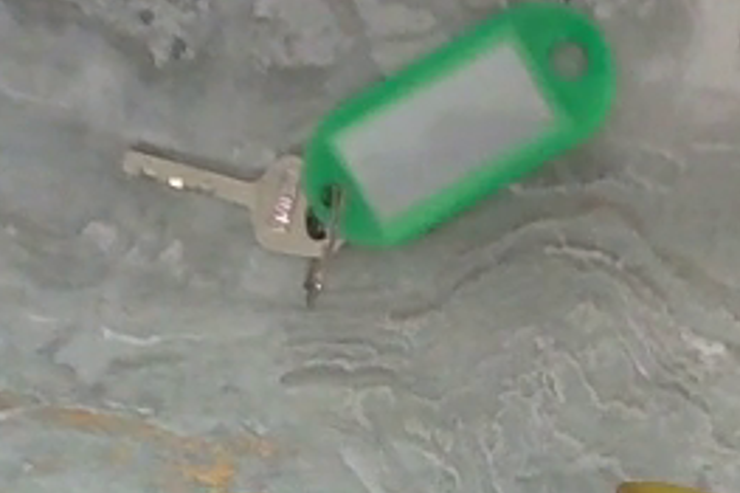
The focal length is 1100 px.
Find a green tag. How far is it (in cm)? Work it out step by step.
Location: (507, 97)
Edge pixels: (314, 207), (607, 39)
Size in the image = sqrt((607 - 314)**2 + (207 - 39)**2) = 338 px
Real size ~ 5.0 cm
Distance = focal length * real size / size in the image = 1100 * 5.0 / 338 = 16.3 cm
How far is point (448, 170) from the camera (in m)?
0.16
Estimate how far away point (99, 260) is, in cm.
16.6
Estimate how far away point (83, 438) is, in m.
0.17
